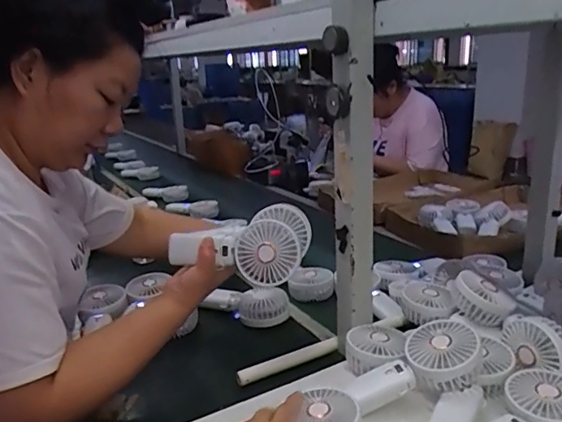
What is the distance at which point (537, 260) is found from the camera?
3.177 feet

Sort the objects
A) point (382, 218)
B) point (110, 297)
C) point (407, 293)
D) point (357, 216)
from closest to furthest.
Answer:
point (357, 216)
point (407, 293)
point (110, 297)
point (382, 218)

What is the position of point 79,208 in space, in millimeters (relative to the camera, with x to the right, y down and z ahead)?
(-350, -5, 878)

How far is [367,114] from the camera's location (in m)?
0.66

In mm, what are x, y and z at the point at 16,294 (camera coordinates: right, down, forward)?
(-301, 96, 575)

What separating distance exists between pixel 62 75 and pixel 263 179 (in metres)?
1.43

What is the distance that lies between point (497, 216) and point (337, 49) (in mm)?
918

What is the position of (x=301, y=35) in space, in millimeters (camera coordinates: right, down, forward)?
(36, -304, 875)

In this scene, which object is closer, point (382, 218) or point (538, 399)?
point (538, 399)

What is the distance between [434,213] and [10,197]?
112.5 centimetres

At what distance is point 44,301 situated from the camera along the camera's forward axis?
0.59 metres

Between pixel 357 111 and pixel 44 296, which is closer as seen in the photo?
pixel 44 296

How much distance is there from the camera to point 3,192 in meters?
0.58

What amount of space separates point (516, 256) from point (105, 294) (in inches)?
34.00

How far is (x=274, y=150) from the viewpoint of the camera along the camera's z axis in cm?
229.7

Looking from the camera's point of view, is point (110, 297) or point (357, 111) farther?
point (110, 297)

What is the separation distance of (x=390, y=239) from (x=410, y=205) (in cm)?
21.7

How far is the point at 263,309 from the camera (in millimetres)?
868

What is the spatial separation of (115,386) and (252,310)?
0.28 metres

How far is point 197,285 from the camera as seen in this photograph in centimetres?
70.7

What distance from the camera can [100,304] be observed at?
921 mm

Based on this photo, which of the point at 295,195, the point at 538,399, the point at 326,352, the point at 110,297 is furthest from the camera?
the point at 295,195

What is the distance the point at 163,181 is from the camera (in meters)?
2.37
